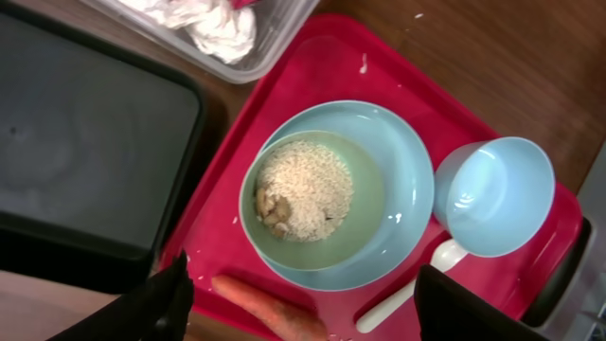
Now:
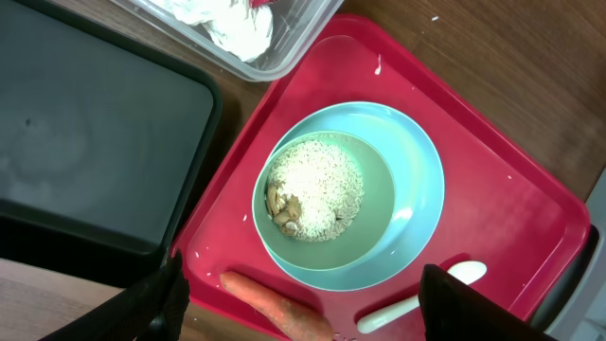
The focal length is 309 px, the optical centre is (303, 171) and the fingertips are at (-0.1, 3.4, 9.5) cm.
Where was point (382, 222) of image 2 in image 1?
[372, 221]
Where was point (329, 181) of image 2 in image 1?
[318, 181]
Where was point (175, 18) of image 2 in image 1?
[156, 22]
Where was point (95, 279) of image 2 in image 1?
[89, 287]
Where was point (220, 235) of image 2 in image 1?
[210, 238]
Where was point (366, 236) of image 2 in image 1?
[357, 235]
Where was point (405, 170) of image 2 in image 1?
[394, 167]
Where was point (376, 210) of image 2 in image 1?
[366, 209]
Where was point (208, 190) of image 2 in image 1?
[197, 194]
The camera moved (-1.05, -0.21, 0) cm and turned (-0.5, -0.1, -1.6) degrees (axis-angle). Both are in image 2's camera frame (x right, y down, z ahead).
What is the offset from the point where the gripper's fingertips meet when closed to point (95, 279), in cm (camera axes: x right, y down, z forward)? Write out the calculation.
In image 1: (89, 287)
Lens distortion: small
With the camera's turn undone = (89, 287) rotated by (0.5, 0.1, 1.6) degrees = (87, 278)
Shift in x = 87 - 95 = -8 px, too small to triangulate
Depth by eye: about 25.0 cm
Right of the camera: about -17.1 cm
Down from the camera: about 8.9 cm
Offset = (right, down, depth) - fingertips = (-17.1, 8.9, 25.0) - (-0.1, 3.4, 9.5) = (-17.0, 5.5, 15.5) cm
Between the fingers? no
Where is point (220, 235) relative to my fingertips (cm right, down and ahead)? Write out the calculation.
In image 1: (210, 238)
Lens distortion: small
With the camera's turn undone = (210, 238) rotated by (0.5, 0.1, 1.6) degrees = (209, 233)
Shift in x = 209 - 220 = -11 px
Pixels from centre = 209 - 303 = -94 px
Depth = (focal length * move right - pixels from centre * move ahead) / shift = (309 * (-1.05) - (-94) * 0) / (-11) = (-324.45 - 0) / (-11) = -324.45 / (-11) = 29.5 cm
Right of the camera = (x - centre x) * depth / focal length = (220 - 303) * 29.5 / 309 = -7.9 cm
Down from the camera = (y - centre y) * depth / focal length = (235 - 171) * 29.5 / 309 = 6.1 cm
Offset = (right, down, depth) - fingertips = (-7.9, 6.1, 29.5) - (-0.1, 3.4, 9.5) = (-7.8, 2.7, 20.0) cm
Between the fingers? no
